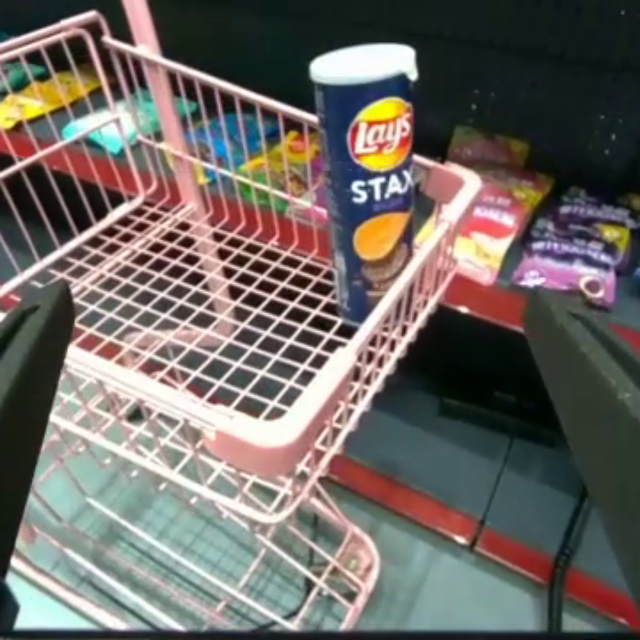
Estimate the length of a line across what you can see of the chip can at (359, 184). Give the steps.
Physical span ≈ 6.1 cm
Endpoints: (326, 189), (412, 178)
Apparent span = √((412 - 326)² + (189 - 178)²) = 87 px
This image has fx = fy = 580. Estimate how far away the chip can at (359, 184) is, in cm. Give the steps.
Depth = focal length · physical span / apparent span = 580 · 6.1 / 87 = 40.7 cm
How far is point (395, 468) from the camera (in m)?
0.981
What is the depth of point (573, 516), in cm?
90.4
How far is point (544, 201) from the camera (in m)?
0.802
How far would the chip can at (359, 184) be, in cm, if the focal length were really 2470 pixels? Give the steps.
Depth = focal length · physical span / apparent span = 2470 · 6.1 / 87 = 173.2 cm
